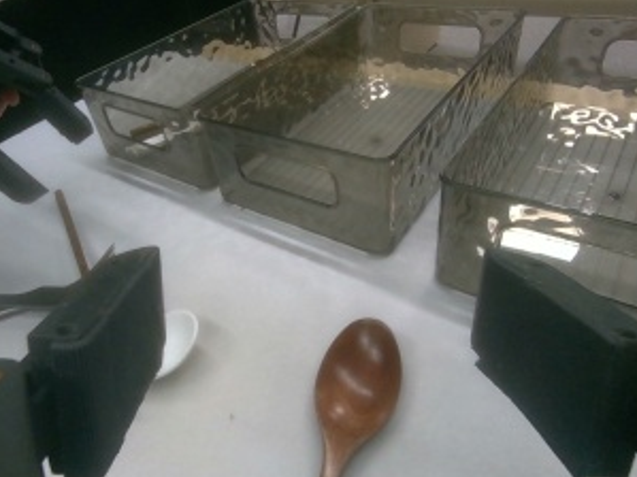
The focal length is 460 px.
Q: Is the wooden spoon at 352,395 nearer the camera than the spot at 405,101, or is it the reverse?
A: the wooden spoon at 352,395
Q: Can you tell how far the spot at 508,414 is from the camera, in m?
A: 0.227 meters
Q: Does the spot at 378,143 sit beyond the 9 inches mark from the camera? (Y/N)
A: Y
